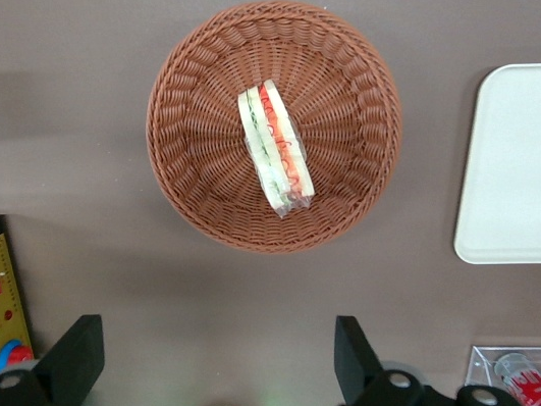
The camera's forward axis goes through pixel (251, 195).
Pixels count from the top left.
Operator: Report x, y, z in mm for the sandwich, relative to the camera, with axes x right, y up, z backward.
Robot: (27, 48, -418)
